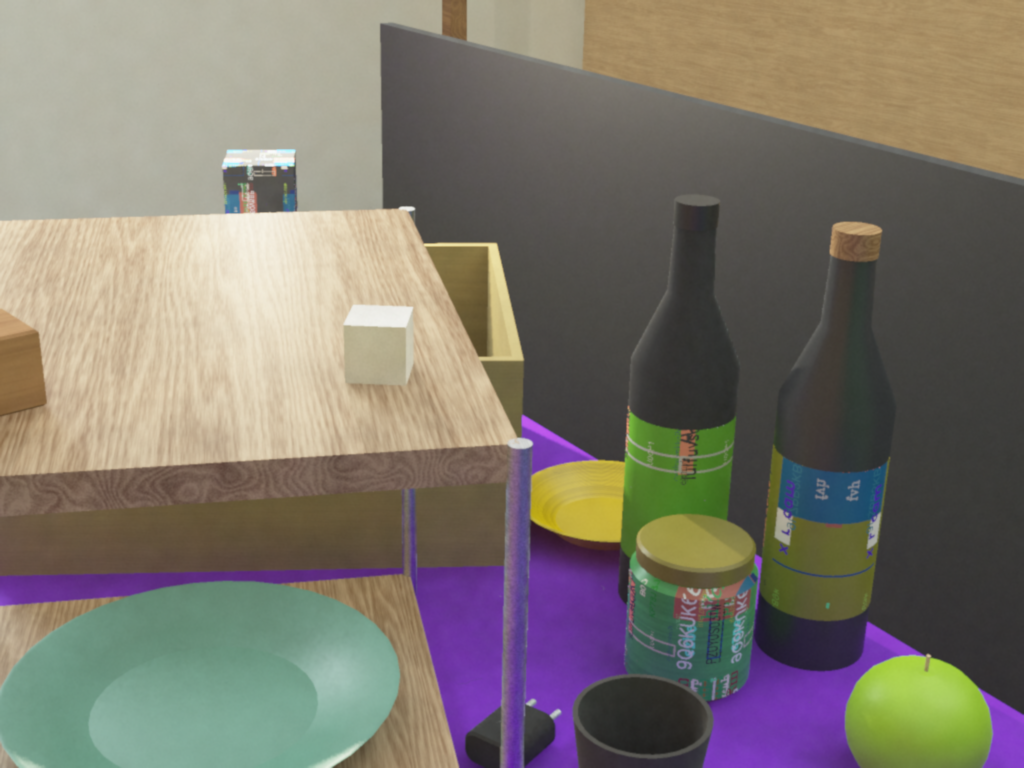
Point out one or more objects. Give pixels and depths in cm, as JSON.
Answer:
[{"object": "block", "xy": [378, 345], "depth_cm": 62.2}, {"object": "bottle", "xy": [681, 391], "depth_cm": 93.3}]

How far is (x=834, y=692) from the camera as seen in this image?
0.919 m

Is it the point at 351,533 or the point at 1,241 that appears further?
the point at 351,533

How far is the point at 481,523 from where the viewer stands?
3.450ft

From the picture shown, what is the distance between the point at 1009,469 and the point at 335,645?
636 millimetres

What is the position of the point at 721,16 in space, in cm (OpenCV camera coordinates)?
(72.1, -126.5, 475.9)

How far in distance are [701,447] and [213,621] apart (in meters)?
0.352

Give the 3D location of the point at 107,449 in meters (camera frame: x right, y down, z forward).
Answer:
(-0.163, 0.026, 0.559)

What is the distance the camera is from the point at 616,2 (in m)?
5.127

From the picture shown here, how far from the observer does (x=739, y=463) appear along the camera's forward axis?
1.507 meters

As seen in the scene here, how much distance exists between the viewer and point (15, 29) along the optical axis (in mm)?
3909

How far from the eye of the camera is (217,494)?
555 mm

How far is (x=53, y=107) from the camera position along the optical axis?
404.8 cm

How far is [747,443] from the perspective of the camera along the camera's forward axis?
148.9 cm

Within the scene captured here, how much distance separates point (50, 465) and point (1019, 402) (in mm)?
890

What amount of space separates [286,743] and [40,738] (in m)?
0.141

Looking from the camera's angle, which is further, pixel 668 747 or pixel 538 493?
pixel 538 493

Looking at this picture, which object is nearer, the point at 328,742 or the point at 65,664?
the point at 328,742
